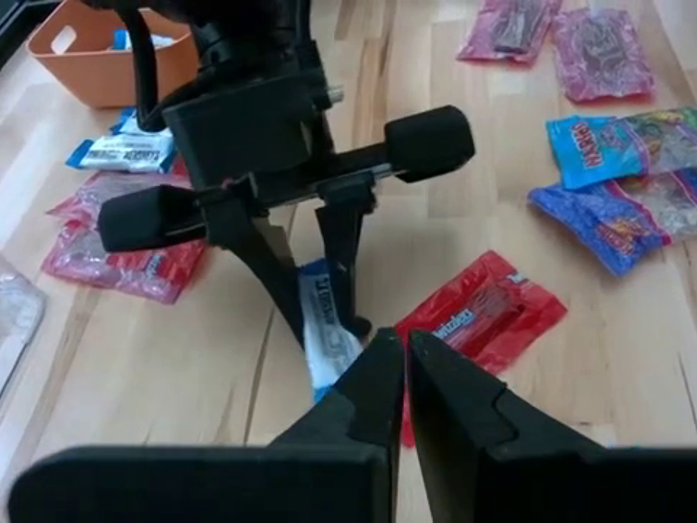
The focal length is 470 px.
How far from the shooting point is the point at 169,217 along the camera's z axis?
25.0 centimetres

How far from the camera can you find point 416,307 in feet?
0.85

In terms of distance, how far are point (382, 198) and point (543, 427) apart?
0.26 metres

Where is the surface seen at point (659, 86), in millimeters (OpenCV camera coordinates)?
(217, -122, 319)

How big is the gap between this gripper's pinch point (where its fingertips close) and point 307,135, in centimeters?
11.7

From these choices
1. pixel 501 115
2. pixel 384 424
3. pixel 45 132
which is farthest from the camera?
pixel 45 132

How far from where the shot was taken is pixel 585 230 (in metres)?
0.26

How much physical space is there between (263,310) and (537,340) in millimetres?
153

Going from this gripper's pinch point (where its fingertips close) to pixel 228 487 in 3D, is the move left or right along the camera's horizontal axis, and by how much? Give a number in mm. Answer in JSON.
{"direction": "left", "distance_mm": 22}

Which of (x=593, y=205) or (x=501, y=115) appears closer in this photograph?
(x=593, y=205)

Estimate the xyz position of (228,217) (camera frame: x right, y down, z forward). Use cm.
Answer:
(-6.0, -2.2, 23.9)

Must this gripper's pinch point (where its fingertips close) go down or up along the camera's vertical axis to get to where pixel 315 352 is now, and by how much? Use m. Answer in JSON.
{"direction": "down", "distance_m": 0.025}

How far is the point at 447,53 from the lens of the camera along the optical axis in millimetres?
382

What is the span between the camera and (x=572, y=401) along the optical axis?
21.8cm

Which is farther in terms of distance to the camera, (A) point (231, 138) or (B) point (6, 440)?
(B) point (6, 440)

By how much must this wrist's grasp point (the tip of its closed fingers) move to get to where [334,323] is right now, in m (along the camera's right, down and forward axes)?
(-0.020, 0.012, 0.135)

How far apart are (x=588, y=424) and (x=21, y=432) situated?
11.72 inches

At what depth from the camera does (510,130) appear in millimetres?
322

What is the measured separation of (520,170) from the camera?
0.30 metres

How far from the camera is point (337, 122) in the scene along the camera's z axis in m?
0.36

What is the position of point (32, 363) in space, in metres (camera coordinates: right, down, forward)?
(-0.191, 0.062, 0.287)

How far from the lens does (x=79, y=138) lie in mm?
407

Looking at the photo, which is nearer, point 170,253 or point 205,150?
point 205,150

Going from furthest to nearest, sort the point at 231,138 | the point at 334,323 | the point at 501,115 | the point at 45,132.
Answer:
the point at 45,132 → the point at 501,115 → the point at 334,323 → the point at 231,138

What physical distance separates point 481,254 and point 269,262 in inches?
4.73

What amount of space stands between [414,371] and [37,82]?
21.31 inches

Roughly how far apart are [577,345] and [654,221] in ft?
0.28
